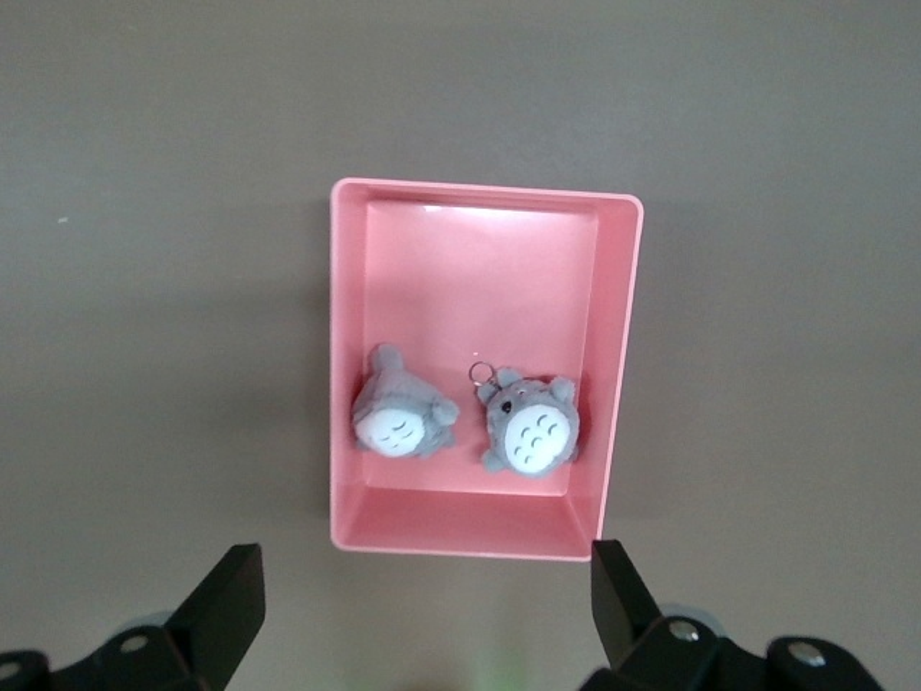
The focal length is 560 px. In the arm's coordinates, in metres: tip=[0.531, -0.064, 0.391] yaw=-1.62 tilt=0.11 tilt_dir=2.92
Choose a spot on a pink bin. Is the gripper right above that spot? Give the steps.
Pink bin: pixel (458, 274)
Where the gripper would land: (456, 318)
Offset right in the image ≈ 0.003 m
Offset up in the image ≈ 0.043 m
Image right, in the arm's axes = (cos(yaw), sin(yaw)) = (cos(-1.62), sin(-1.62)) = (-0.049, -0.999)
Image up, in the arm's axes = (-sin(yaw), cos(yaw)) = (0.999, -0.049)
Move = offset right · image right + offset up · image up = 0.003 · (-0.049, -0.999) + 0.043 · (0.999, -0.049) = (0.043, -0.005) m
Goal = tip + move = (0.531, -0.064) + (0.043, -0.005) = (0.574, -0.069) m
Distance to move = √(0.043² + (-0.005)²) = 0.043 m
Lined up (within 0.02 m)? 0.043 ≥ 0.02, so no
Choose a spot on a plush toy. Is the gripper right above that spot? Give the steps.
Plush toy: pixel (400, 416)
Where the gripper would land: (456, 318)
Offset right in the image ≈ -0.048 m
Offset up in the image ≈ -0.073 m
Image right, in the arm's axes = (cos(yaw), sin(yaw)) = (cos(-1.62), sin(-1.62)) = (-0.049, -0.999)
Image up, in the arm's axes = (-sin(yaw), cos(yaw)) = (0.999, -0.049)
Move = offset right · image right + offset up · image up = -0.048 · (-0.049, -0.999) + (-0.073) · (0.999, -0.049) = (-0.071, 0.052) m
Goal = tip + move = (0.531, -0.064) + (-0.071, 0.052) = (0.460, -0.012) m
Distance to move = √((-0.071)² + 0.052²) = 0.088 m
Lined up (within 0.02 m)? 0.088 ≥ 0.02, so no
